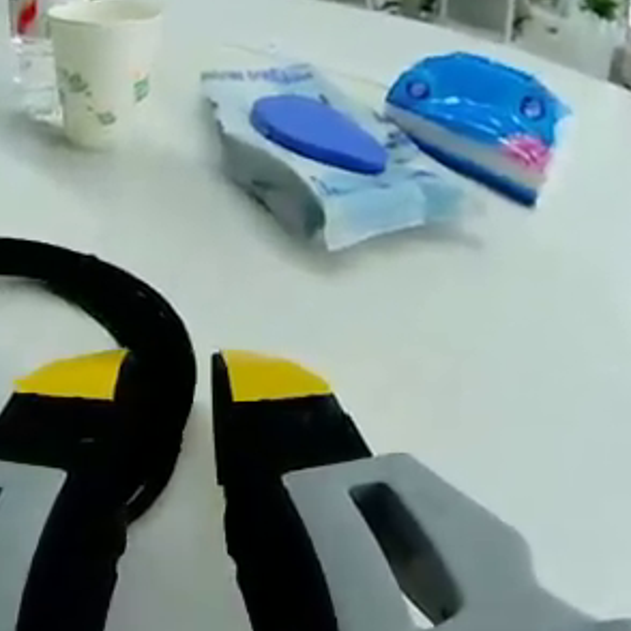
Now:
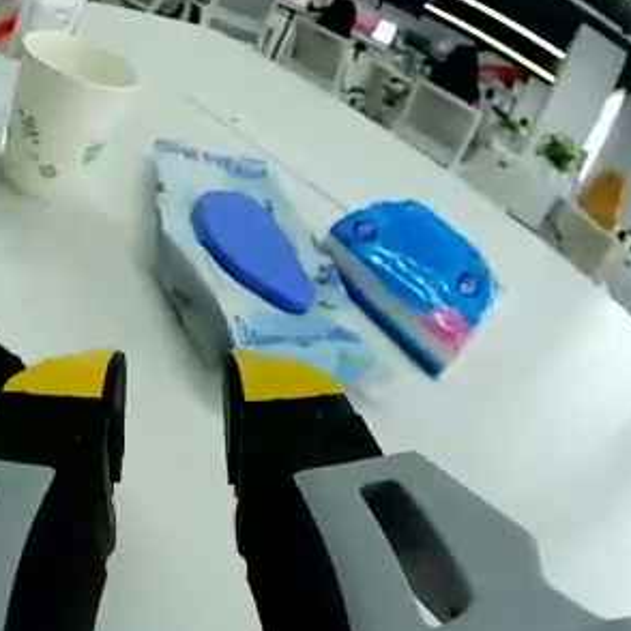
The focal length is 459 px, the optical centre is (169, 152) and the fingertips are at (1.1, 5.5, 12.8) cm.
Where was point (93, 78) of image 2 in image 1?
[118, 17]
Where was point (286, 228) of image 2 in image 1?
[345, 111]
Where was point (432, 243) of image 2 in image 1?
[484, 81]
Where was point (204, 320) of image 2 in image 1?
[287, 196]
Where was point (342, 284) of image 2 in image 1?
[413, 143]
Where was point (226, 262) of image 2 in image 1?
[295, 146]
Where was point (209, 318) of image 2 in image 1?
[291, 192]
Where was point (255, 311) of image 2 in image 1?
[332, 175]
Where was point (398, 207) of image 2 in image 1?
[444, 60]
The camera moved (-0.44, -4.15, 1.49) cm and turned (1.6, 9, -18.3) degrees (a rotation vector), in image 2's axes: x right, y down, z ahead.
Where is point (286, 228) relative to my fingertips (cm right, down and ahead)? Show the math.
Match in image 1: (345, 111)
Lens distortion: small
Without the rotation = (345, 111) rotated by (-1.6, -9, 18.3) degrees = (269, 169)
Shift in y = 169 - 228 = -59 px
Pixels from centre = 169 - 152 = 17 px
Depth = (focal length * move down - pixels from centre * move ahead) / shift = (459 * (-4.15) - 17 * 1.49) / (-59) = (-1904.85 - 25.33) / (-59) = -1930.18 / (-59) = 32.7 cm
Right of the camera ≈ 8.6 cm
Down from the camera ≈ 5.6 cm
From the fingertips = (right, down, depth) - fingertips = (8.6, 5.6, 32.7) - (1.1, 5.5, 12.8) = (7.5, 0.1, 19.9) cm
Between the fingers? no
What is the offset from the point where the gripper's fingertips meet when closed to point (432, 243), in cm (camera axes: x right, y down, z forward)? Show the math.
Match in image 1: (484, 81)
Lens distortion: too large to triangulate
Depth ≈ 28.4 cm
Right of the camera ≈ 18.7 cm
Down from the camera ≈ 6.5 cm
From the fingertips = (right, down, depth) - fingertips = (18.7, 6.5, 28.4) - (1.1, 5.5, 12.8) = (17.6, 1.0, 15.6) cm
Between the fingers? no
